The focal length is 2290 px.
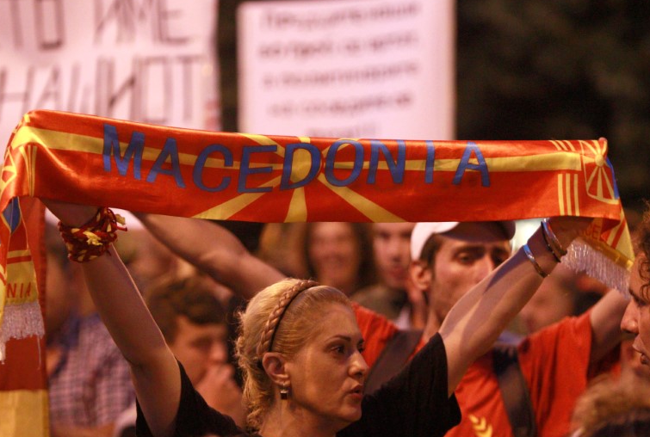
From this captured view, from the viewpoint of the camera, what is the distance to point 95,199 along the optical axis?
19.5 feet

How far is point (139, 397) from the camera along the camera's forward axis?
5.91m

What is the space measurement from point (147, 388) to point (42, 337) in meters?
1.04

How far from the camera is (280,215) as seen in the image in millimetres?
6618

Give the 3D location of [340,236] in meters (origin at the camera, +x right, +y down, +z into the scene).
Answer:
(0.09, 0.11, 13.15)

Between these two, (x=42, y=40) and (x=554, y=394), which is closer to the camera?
(x=554, y=394)

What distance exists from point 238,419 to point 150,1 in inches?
124

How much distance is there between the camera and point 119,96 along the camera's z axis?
40.1ft

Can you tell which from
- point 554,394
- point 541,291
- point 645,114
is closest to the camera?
point 554,394

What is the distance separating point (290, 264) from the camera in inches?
514

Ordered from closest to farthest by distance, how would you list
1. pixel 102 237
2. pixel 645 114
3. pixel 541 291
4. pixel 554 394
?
pixel 102 237 < pixel 554 394 < pixel 541 291 < pixel 645 114

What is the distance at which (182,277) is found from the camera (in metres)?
10.5

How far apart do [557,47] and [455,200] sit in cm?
1552

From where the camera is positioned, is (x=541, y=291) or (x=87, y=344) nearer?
(x=87, y=344)

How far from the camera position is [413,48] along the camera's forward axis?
13859mm

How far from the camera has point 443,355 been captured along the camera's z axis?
6686 millimetres

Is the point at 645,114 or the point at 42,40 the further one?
the point at 645,114

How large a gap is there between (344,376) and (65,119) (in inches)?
42.9

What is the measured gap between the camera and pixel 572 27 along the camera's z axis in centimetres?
2207

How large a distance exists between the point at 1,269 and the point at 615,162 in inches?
650

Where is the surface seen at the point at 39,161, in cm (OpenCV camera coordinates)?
(-72, -14, 578)

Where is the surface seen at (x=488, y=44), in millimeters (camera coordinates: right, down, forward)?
(1669, -1779, 23388)

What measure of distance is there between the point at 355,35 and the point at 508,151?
733 cm
